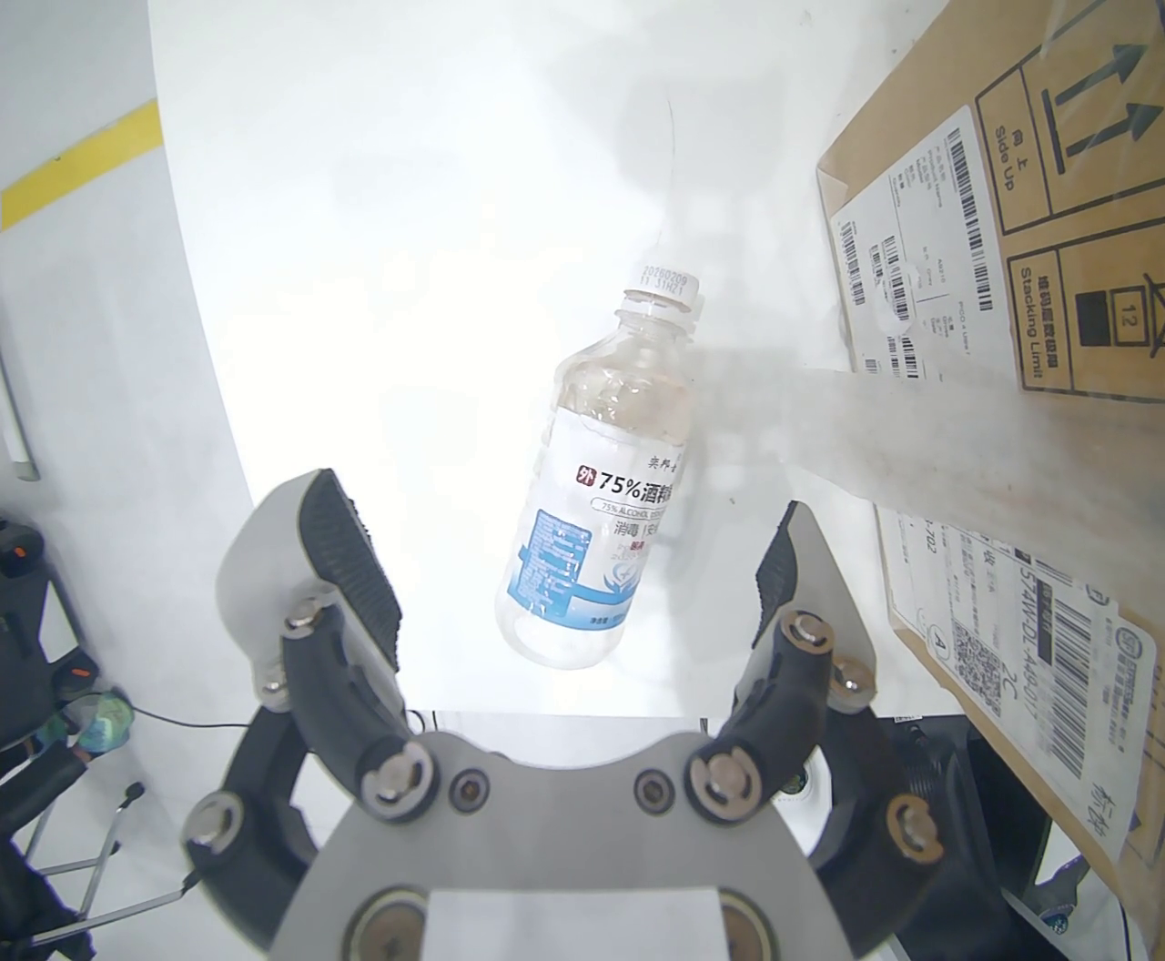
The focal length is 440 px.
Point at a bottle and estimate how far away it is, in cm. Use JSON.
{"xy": [608, 465], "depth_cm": 17.0}
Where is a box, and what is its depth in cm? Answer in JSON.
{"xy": [993, 195], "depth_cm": 9.3}
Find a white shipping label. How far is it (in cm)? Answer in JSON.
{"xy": [1001, 635], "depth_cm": 13.3}
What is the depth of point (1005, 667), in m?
0.13
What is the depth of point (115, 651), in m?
1.26
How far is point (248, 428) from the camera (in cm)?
26.6
